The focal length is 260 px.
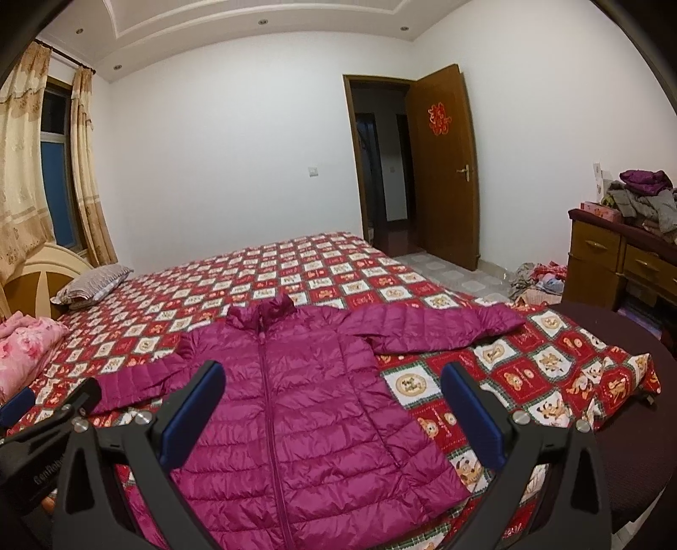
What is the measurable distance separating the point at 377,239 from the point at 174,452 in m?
3.72

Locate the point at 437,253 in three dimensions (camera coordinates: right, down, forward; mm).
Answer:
(1209, -415, 2789)

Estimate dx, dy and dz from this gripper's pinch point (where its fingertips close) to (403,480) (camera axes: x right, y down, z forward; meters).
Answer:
(0.086, 0.194, 0.116)

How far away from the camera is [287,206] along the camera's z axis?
2325 mm

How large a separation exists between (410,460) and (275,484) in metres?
0.17

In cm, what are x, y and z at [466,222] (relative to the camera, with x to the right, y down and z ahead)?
(128.3, -64.5, 218.9)

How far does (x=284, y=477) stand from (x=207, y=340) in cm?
40.5

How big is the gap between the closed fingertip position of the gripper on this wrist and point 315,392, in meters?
0.31

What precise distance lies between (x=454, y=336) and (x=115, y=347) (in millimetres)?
952

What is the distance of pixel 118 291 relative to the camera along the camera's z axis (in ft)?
3.88

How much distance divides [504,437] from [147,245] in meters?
2.71

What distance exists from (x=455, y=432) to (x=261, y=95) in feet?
8.78

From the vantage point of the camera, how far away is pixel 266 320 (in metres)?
0.62

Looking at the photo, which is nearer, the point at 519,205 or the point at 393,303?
the point at 393,303

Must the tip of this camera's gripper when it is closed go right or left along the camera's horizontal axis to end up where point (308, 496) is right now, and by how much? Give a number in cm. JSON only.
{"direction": "left", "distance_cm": 2.8}

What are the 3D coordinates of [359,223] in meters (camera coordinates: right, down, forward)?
(0.275, -0.674, 2.579)

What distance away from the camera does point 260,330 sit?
608 mm

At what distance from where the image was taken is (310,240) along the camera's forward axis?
1483 mm

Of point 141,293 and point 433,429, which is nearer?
point 433,429

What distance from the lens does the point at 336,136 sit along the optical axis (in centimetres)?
220.0

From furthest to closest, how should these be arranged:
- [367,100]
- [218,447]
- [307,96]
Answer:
[367,100] > [307,96] > [218,447]

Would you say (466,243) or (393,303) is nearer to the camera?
(393,303)

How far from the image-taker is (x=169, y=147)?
1.78 meters

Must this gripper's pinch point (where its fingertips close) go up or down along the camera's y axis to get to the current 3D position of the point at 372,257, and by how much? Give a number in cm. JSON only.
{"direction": "up", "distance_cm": 16.7}

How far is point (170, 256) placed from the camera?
6.983 feet

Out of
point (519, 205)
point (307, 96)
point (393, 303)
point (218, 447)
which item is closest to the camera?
point (218, 447)

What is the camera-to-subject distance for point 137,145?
5.369 ft
